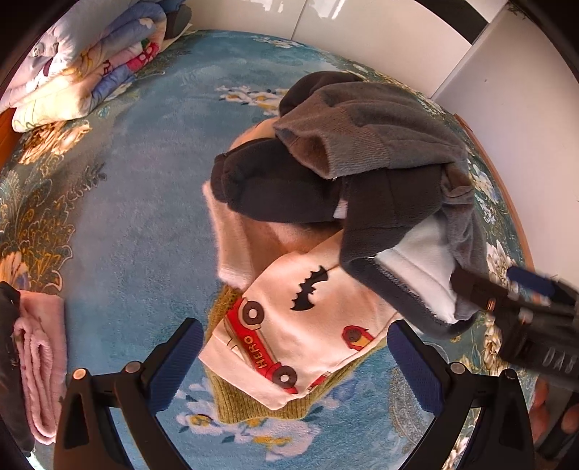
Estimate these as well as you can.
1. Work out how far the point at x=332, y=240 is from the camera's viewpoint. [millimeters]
195 mm
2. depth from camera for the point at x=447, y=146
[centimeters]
15.7 cm
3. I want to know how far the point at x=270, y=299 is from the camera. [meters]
0.199 m
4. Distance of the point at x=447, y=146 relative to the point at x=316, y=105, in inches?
5.1 in
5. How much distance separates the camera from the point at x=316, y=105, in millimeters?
167 mm
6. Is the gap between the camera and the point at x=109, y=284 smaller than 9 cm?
No
